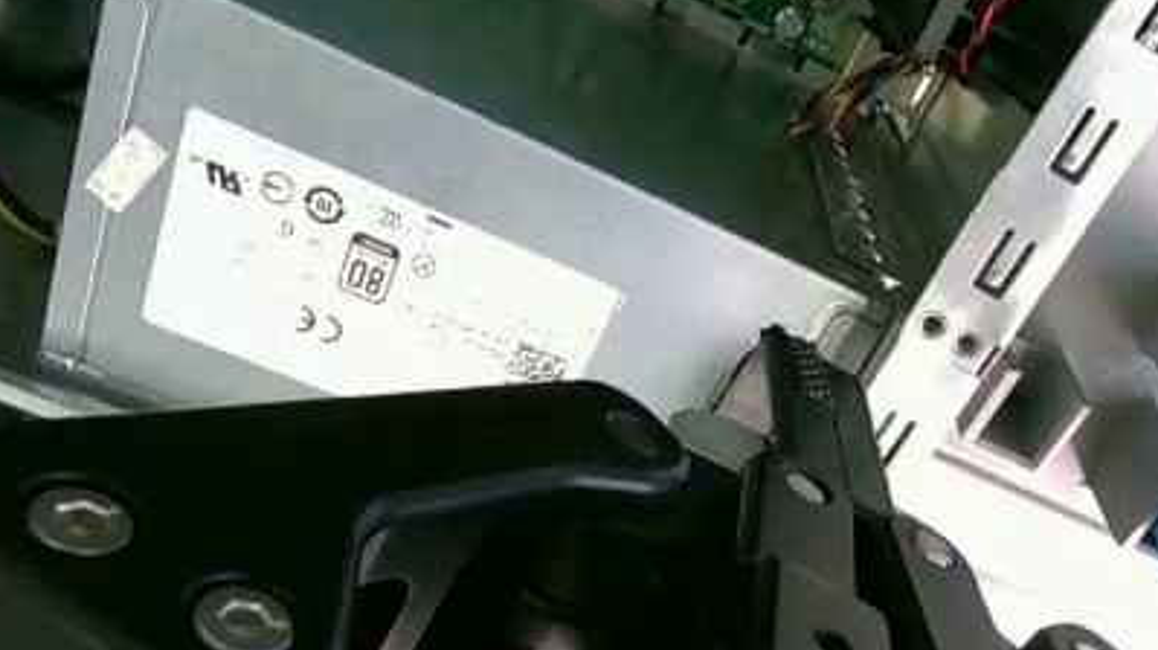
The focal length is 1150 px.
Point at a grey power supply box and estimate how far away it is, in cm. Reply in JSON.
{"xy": [387, 155], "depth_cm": 19.2}
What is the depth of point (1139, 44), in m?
0.168
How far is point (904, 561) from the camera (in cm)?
11.8
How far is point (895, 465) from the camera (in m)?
0.209
